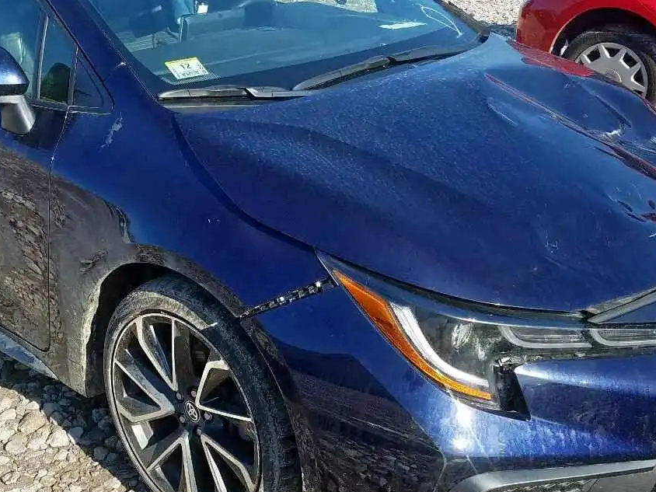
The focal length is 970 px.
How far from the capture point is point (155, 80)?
2.67 meters

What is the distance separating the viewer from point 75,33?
273cm

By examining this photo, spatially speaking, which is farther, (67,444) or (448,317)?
(67,444)

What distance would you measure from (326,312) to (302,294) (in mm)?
72

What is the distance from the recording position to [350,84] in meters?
2.88

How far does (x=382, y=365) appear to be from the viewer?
2134 mm

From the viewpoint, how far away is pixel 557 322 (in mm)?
2171

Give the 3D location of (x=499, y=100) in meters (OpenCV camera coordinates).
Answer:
(0.49, -0.42, 2.89)

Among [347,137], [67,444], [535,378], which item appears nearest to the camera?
[535,378]

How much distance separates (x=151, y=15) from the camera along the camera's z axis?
2.92 m

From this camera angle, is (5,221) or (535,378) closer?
(535,378)

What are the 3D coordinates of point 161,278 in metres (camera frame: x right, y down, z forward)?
(-0.44, 0.09, 2.53)

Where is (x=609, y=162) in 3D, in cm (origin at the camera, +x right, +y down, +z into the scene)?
(74, -22, 267)

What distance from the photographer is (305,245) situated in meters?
2.25

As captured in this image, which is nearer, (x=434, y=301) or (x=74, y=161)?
(x=434, y=301)

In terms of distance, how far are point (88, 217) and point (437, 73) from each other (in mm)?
1164

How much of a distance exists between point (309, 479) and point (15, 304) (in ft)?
3.94

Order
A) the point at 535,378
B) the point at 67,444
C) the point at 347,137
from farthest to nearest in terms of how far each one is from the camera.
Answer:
the point at 67,444
the point at 347,137
the point at 535,378

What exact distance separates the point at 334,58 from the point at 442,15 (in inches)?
30.2

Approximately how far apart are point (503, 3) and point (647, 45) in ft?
15.0

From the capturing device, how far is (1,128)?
2832 mm

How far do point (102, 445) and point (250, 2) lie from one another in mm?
1555

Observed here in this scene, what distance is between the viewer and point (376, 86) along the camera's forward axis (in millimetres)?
2873
